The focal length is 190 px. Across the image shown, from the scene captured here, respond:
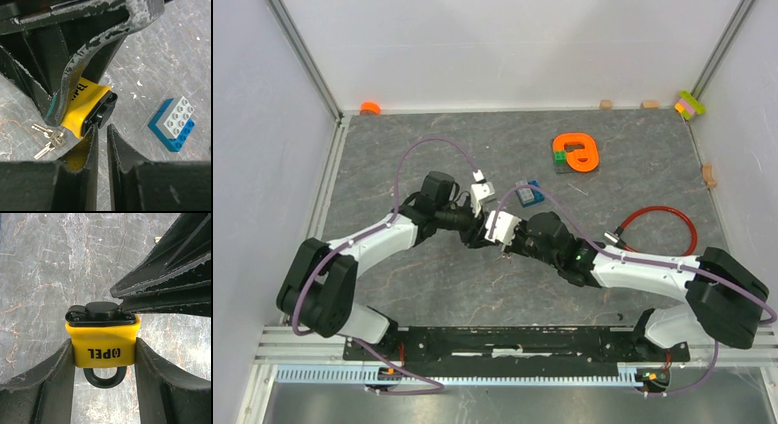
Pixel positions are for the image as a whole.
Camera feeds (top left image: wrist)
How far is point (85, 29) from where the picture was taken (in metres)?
0.074

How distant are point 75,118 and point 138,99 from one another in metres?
0.191

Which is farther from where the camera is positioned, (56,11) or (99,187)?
(99,187)

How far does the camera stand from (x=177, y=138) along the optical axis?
0.306 meters

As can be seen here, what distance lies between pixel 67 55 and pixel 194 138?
13.23 inches

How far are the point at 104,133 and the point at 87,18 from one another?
0.216 m

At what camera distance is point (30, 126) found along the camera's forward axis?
0.762 ft

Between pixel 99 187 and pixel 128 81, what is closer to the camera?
pixel 99 187

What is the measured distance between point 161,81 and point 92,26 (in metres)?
0.289

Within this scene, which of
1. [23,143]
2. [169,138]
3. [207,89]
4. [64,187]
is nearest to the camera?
[64,187]

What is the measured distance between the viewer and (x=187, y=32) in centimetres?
39.7

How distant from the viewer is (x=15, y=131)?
0.734ft

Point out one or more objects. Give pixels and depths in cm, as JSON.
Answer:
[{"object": "padlock", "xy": [85, 103], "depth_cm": 14.4}, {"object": "key", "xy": [58, 139], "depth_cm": 24.1}]

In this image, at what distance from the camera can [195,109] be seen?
1.208ft

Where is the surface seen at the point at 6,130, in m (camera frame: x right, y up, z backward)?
(-0.115, -0.029, -0.220)

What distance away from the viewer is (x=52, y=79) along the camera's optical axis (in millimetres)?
110

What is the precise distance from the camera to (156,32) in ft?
1.167

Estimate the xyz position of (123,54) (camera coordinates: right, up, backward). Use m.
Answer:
(0.029, 0.084, -0.313)
